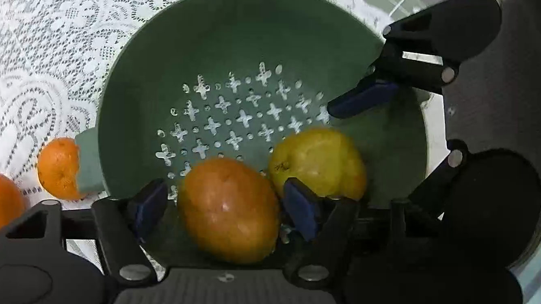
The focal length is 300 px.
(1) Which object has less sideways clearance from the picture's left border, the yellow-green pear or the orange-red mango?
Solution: the orange-red mango
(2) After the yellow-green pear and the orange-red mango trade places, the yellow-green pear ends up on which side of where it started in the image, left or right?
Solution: left
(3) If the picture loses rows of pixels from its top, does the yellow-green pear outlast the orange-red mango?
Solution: no
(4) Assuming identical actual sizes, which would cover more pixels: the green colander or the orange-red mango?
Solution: the orange-red mango
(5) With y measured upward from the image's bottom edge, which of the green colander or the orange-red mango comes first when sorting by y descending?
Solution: the green colander
